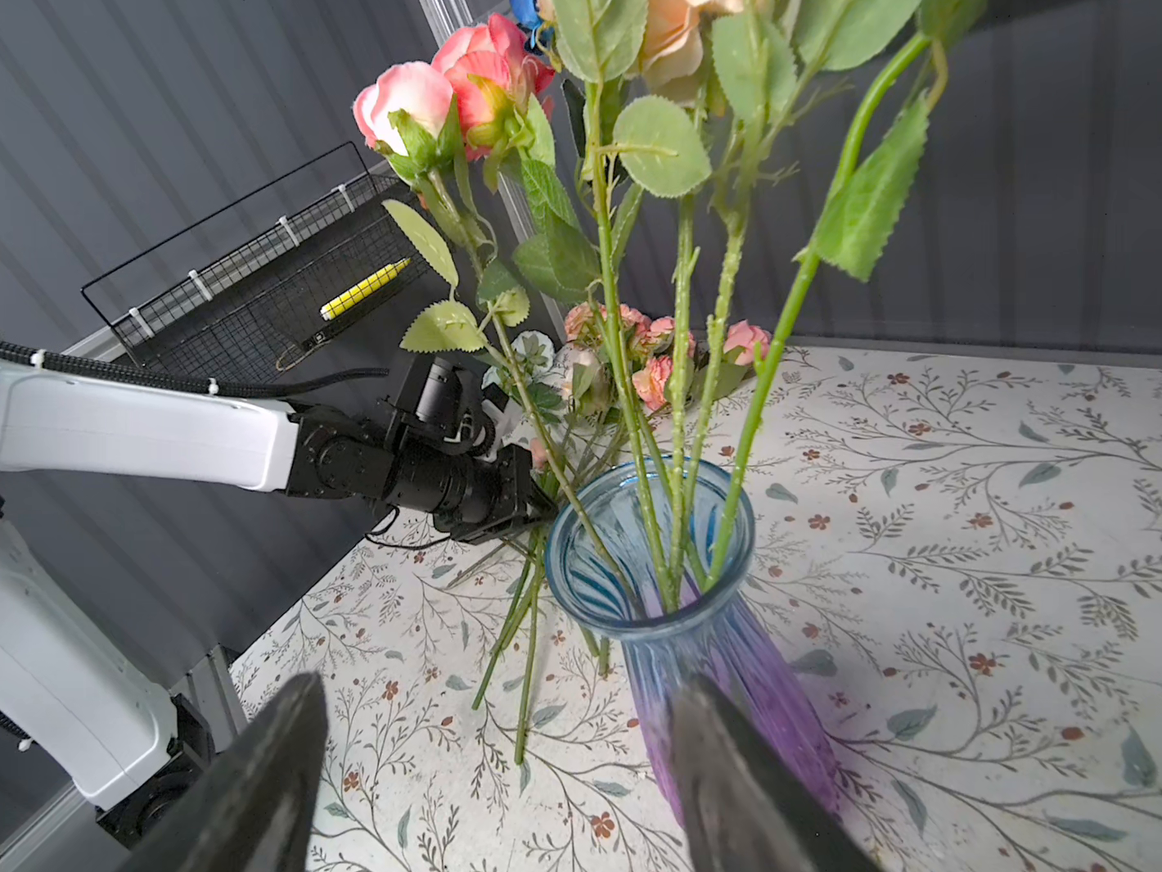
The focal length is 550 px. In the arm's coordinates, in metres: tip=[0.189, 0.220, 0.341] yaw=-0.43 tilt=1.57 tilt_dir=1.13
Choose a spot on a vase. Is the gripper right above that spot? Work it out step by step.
Vase: pixel (711, 636)
Spot straight below the gripper: below the image
Offset right in the image ~ 0.041 m
Offset up in the image ~ 0.107 m
Image right, in the arm's axes = (cos(yaw), sin(yaw)) = (cos(-0.43), sin(-0.43)) = (0.909, -0.417)
Image up, in the arm's axes = (-sin(yaw), cos(yaw)) = (0.417, 0.909)
Move = offset right * image right + offset up * image up = 0.041 * (0.909, -0.417) + 0.107 * (0.417, 0.909) = (0.082, 0.080) m
Goal = tip + move = (0.189, 0.220) + (0.082, 0.080) = (0.271, 0.300) m
Distance to move = sqrt(0.082**2 + 0.080**2) = 0.115 m
Lined up (within 0.02 m)? 0.115 >= 0.02, so no
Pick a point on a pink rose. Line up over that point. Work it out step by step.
Pink rose: pixel (411, 87)
Spot straight below the gripper: below the image
Offset right in the image ~ -0.002 m
Offset up in the image ~ 0.275 m
Image right, in the arm's axes = (cos(yaw), sin(yaw)) = (cos(-0.43), sin(-0.43)) = (0.909, -0.417)
Image up, in the arm's axes = (-sin(yaw), cos(yaw)) = (0.417, 0.909)
Move = offset right * image right + offset up * image up = -0.002 * (0.909, -0.417) + 0.275 * (0.417, 0.909) = (0.113, 0.251) m
Goal = tip + move = (0.189, 0.220) + (0.113, 0.251) = (0.302, 0.471) m
Distance to move = sqrt(0.113**2 + 0.251**2) = 0.275 m
Already lined up (within 0.02 m)? 0.275 >= 0.02, so no
